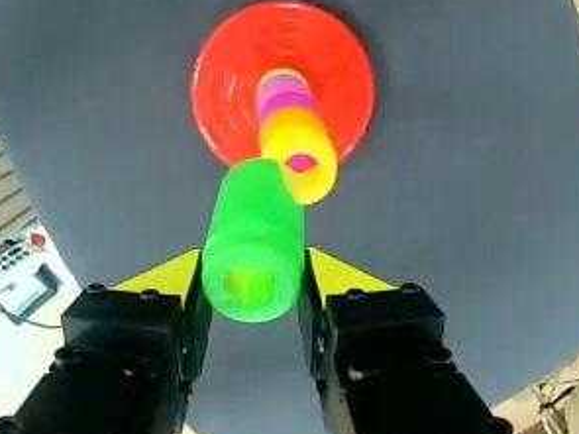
Operator: depth check: the point at 513,385 vs the point at 201,163, which is farther
A. the point at 513,385 B. the point at 201,163
Robot: A
Operator: depth check: the point at 462,242 vs the point at 344,118, which is farther
A. the point at 344,118 B. the point at 462,242
Robot: B
Operator: Under 80 centimetres from the camera, the point at 566,171?
A. No B. Yes
Robot: B
Operator: How far are the point at 495,158 and the point at 201,163 from each other?
A. 31.3 centimetres B. 11.4 centimetres C. 18.9 centimetres D. 6.9 centimetres
Robot: A
Operator: What is the distance between the camera and the point at 154,112?
A. 129.5 centimetres B. 237.7 centimetres C. 70.6 centimetres D. 38.4 centimetres
Robot: D
Operator: Let me know whether the point at 495,158 is farther from the camera than 22 centimetres.
A. Yes B. No
Robot: A
